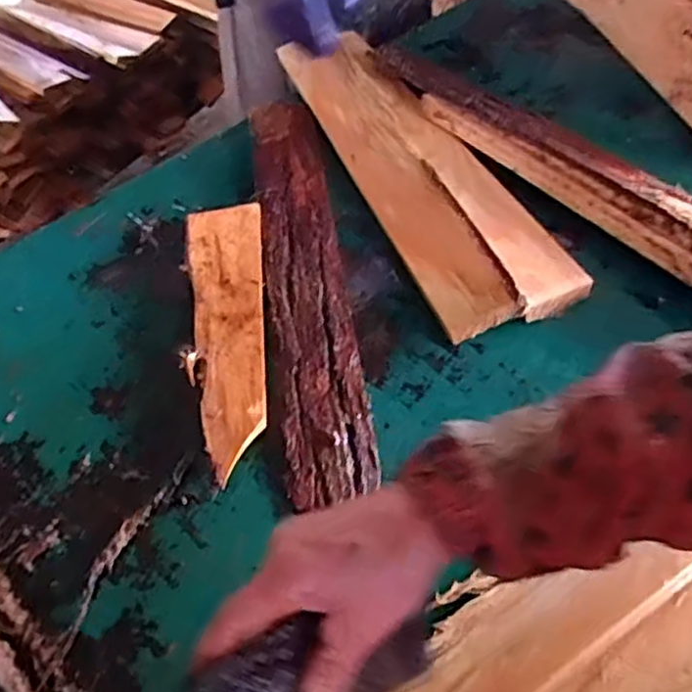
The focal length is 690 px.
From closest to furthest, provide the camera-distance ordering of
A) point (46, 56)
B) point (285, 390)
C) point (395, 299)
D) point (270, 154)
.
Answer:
point (285, 390) → point (395, 299) → point (270, 154) → point (46, 56)

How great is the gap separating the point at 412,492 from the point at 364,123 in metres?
0.494

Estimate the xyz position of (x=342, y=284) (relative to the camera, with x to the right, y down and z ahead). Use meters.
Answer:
(-0.004, -0.058, 0.641)

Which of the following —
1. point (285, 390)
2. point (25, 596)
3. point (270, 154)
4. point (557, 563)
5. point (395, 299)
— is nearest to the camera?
point (557, 563)

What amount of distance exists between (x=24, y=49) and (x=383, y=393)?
4.328 ft

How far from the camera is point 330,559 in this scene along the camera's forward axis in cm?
35.5

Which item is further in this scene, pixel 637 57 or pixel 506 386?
pixel 637 57

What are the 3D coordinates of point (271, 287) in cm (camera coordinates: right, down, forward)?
(-6.9, -5.5, 63.0)

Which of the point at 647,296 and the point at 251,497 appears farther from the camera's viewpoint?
the point at 647,296

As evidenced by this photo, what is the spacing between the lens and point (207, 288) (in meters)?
0.621

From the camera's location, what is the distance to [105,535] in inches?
19.77

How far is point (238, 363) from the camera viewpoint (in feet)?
1.888

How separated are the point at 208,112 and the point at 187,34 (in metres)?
0.328

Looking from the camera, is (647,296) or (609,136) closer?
(647,296)

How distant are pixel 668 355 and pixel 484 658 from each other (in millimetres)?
223

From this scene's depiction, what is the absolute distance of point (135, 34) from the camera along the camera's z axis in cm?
159.0

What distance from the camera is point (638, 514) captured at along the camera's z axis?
0.366 m

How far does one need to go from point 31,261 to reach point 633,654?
597 mm

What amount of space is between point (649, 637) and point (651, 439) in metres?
0.173

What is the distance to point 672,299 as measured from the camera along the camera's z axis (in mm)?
649

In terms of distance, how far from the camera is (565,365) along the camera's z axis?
0.602 meters

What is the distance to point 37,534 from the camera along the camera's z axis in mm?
502

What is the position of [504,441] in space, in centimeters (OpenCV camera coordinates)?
(8.3, 5.0, 37.4)
